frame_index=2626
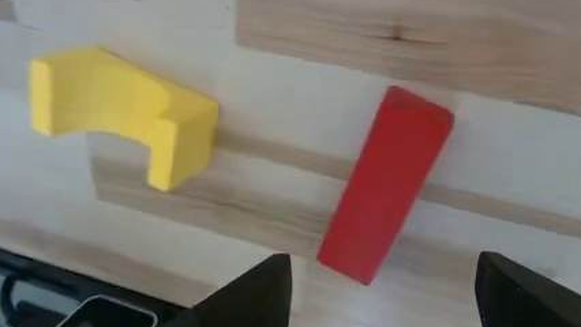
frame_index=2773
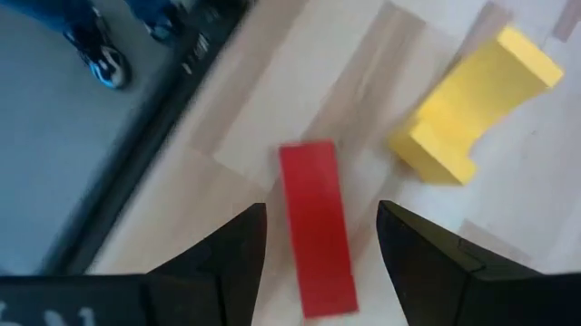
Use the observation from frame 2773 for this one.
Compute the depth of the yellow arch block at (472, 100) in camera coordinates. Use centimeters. About 13.1 cm.
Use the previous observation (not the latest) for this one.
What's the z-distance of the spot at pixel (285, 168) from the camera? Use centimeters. The camera is 18.3 cm from the spot at pixel (285, 168).
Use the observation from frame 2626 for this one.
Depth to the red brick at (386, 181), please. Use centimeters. 15.5 cm.
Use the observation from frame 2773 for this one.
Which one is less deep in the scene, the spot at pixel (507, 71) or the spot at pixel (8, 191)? The spot at pixel (507, 71), it seems.
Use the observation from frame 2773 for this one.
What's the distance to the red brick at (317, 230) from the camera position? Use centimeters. The camera is 12.7 cm from the red brick at (317, 230).
